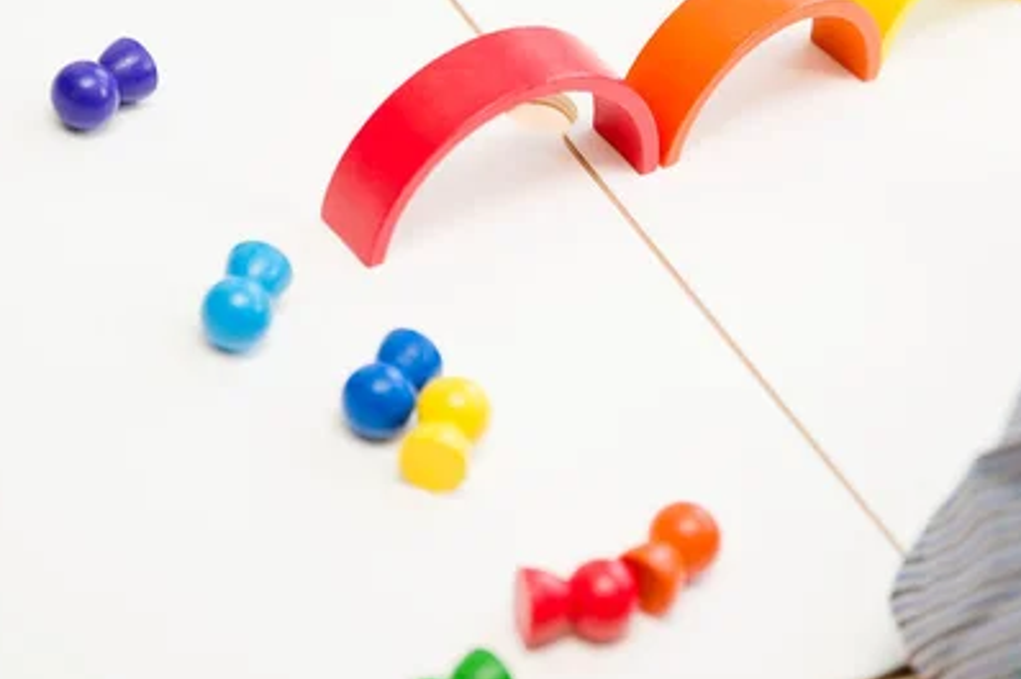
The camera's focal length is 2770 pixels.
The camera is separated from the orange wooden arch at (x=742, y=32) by 100 cm.
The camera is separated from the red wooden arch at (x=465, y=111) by 94 cm.
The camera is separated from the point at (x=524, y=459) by 89 cm.
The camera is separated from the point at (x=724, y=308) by 96 cm.
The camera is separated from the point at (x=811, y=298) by 97 cm.
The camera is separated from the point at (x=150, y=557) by 84 cm.
